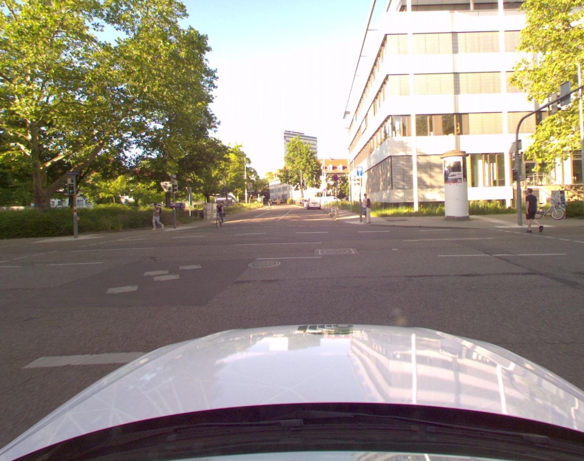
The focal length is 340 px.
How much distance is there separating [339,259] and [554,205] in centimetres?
1693

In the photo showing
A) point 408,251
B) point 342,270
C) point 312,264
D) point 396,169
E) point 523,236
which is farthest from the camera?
point 396,169

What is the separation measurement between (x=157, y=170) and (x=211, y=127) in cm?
747

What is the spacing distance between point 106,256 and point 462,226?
51.7 ft

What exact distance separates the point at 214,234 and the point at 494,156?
28.8 m

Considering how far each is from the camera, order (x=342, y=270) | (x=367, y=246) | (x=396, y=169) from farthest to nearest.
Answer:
(x=396, y=169) > (x=367, y=246) > (x=342, y=270)

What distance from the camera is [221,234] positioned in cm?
1701

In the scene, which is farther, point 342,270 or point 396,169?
point 396,169

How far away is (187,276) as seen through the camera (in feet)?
24.6

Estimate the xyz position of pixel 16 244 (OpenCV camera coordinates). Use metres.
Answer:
(-13.34, 0.56, 18.10)

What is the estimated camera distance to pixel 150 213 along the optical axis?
77.0 feet

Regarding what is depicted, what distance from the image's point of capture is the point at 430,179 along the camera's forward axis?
3019 centimetres

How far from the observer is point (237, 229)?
19389mm

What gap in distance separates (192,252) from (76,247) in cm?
610

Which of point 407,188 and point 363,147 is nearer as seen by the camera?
point 407,188

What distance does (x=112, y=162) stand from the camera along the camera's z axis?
2904 cm

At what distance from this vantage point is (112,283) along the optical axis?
726 cm

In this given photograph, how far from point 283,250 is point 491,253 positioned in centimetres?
580

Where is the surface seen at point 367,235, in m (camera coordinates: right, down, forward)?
(3.19, 0.19, 14.22)

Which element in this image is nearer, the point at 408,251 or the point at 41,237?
the point at 408,251

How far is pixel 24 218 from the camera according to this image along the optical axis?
801 inches

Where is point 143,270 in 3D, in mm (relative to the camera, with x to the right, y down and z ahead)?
(-3474, 882, 8573)

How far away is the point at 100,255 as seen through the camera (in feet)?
38.3
